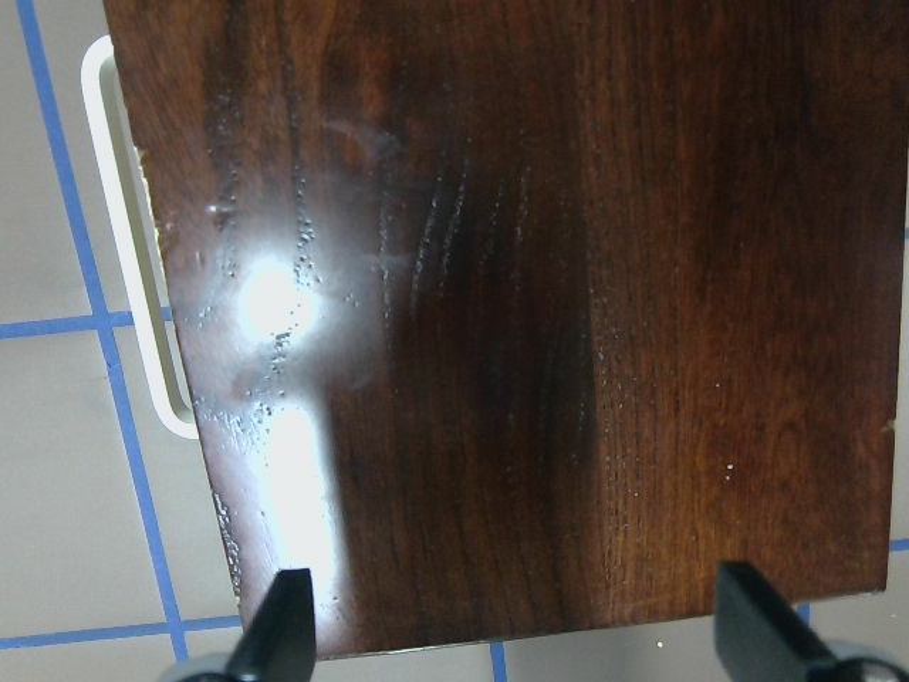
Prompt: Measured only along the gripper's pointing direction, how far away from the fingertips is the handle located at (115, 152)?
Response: Roughly 11.6cm.

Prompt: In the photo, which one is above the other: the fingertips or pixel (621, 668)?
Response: The fingertips.

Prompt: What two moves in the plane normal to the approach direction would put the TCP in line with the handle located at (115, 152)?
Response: Left: 15.1cm / up: 12.1cm.

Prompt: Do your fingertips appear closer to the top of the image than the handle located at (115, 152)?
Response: No.

